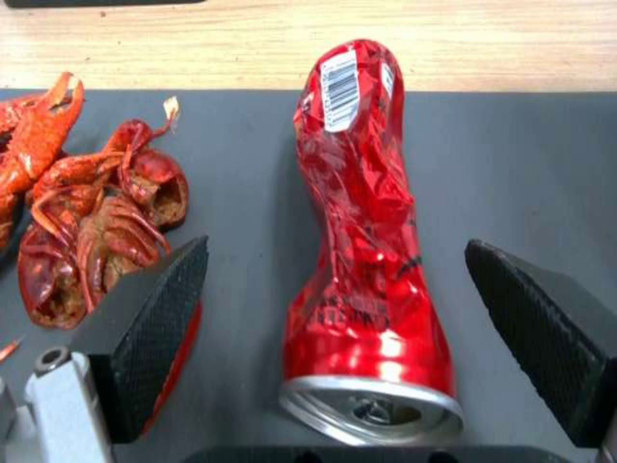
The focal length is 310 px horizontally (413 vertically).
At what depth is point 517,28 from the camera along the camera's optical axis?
0.294m

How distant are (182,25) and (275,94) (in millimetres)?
144

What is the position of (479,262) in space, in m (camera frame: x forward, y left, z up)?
(0.110, -0.061, -0.007)

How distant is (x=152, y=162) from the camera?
163mm

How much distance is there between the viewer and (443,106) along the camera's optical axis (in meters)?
0.232

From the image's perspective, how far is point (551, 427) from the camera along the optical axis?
121 mm

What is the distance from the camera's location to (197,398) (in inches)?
5.12

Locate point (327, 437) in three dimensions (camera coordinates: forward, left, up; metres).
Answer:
(0.121, -0.007, -0.059)

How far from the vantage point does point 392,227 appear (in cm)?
12.5

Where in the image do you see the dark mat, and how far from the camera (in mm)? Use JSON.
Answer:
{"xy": [527, 167], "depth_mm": 196}

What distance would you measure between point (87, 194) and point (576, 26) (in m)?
0.413

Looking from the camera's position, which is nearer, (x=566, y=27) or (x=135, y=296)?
(x=135, y=296)

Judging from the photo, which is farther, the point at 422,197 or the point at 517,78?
the point at 517,78

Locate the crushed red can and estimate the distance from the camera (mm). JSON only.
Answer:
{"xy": [359, 256], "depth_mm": 116}

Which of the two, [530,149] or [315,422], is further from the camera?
[530,149]

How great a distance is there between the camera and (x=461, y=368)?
13.3 cm

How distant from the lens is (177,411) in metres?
0.128

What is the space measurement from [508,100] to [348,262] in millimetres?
201

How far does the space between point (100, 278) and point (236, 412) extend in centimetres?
7.1
